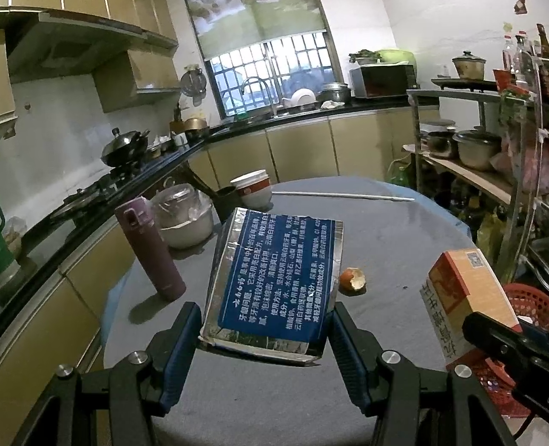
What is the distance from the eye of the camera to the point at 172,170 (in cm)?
119.1

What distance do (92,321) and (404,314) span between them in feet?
2.426

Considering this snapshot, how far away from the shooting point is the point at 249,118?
180.0cm

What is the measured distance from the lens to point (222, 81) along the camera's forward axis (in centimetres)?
213.6

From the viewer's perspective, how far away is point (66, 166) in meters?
1.063

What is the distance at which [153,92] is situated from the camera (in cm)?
154.8

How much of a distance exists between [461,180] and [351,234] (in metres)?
0.826

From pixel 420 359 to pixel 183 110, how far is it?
232.7 cm

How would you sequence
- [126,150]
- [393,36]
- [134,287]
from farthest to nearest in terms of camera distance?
[393,36], [126,150], [134,287]

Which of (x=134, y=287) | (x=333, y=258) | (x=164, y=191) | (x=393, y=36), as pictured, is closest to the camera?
(x=333, y=258)

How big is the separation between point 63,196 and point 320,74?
2232 millimetres

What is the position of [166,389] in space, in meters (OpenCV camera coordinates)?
(-0.032, 0.049, 0.062)

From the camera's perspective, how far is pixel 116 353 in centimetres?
37.7

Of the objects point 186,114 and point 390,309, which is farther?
point 186,114

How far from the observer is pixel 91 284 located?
586 millimetres

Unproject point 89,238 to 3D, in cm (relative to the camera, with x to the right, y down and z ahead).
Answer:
(-53.7, 3.6, 62.4)

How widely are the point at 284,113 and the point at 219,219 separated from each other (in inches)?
52.37

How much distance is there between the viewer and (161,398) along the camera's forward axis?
57 millimetres

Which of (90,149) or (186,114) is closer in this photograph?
(90,149)

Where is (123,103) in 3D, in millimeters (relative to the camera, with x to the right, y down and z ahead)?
(-1008, -830, 1424)

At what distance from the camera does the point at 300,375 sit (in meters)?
0.296

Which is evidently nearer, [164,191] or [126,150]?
[164,191]
